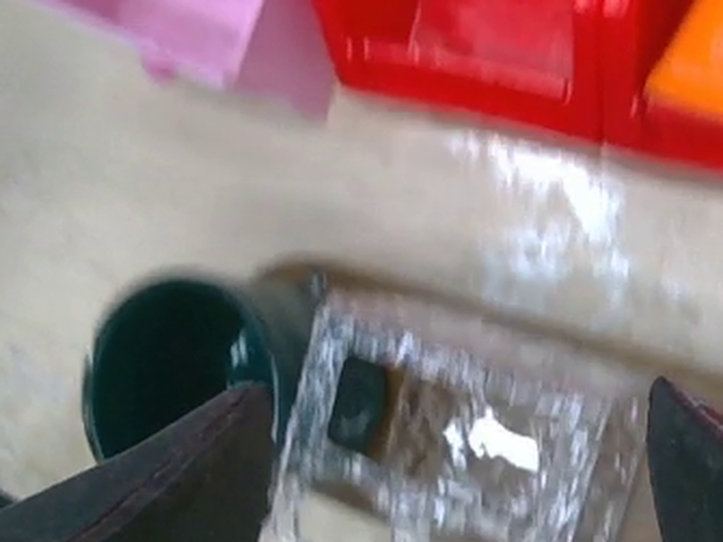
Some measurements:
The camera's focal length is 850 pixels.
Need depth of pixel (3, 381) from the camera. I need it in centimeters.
51.5 centimeters
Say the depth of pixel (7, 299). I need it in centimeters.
51.6 centimeters
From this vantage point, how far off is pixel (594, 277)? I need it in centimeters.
34.4 centimeters
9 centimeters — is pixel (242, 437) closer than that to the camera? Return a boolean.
false
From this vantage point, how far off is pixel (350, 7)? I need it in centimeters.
34.6 centimeters
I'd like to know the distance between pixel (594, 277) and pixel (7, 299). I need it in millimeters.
345 millimeters
